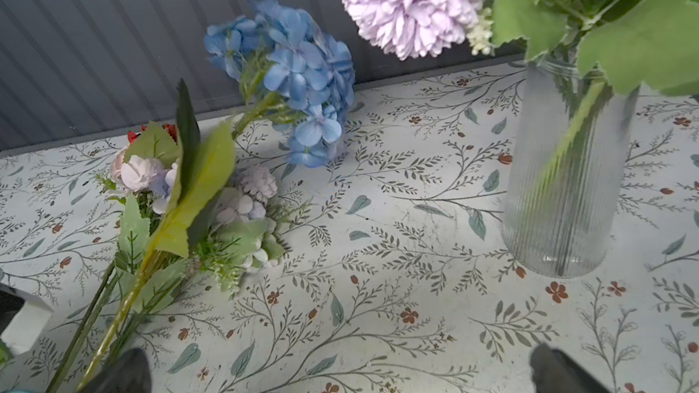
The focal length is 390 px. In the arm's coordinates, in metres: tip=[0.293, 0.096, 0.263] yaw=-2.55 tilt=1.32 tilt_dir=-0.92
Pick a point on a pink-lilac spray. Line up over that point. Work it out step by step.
Pink-lilac spray: pixel (240, 206)
Going straight down, the gripper lands: below the picture
Offset right in the picture: about -0.161 m
Offset up in the picture: about 0.249 m
Picture right, in the arm's axes = (cos(yaw), sin(yaw)) = (cos(-2.55), sin(-2.55)) = (-0.830, -0.558)
Picture up, in the arm's axes = (-sin(yaw), cos(yaw)) = (0.558, -0.830)
Move = offset right * picture right + offset up * picture up = -0.161 * (-0.830, -0.558) + 0.249 * (0.558, -0.830) = (0.273, -0.117) m
Goal = tip + move = (0.293, 0.096) + (0.273, -0.117) = (0.566, -0.021) m
Length of the move = sqrt(0.273^2 + (-0.117)^2) = 0.297 m
Lined up before moving (within 0.02 m)? 0.297 >= 0.02, so no
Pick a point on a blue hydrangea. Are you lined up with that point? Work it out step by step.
Blue hydrangea: pixel (284, 75)
Going straight down, the gripper lands: below the picture
Offset right in the picture: about -0.072 m
Offset up in the picture: about 0.281 m
Picture right, in the arm's axes = (cos(yaw), sin(yaw)) = (cos(-2.55), sin(-2.55)) = (-0.830, -0.558)
Picture up, in the arm's axes = (-sin(yaw), cos(yaw)) = (0.558, -0.830)
Move = offset right * picture right + offset up * picture up = -0.072 * (-0.830, -0.558) + 0.281 * (0.558, -0.830) = (0.217, -0.193) m
Goal = tip + move = (0.293, 0.096) + (0.217, -0.193) = (0.510, -0.097) m
Length of the move = sqrt(0.217^2 + (-0.193)^2) = 0.290 m
Lined up (within 0.02 m)? 0.290 >= 0.02, so no
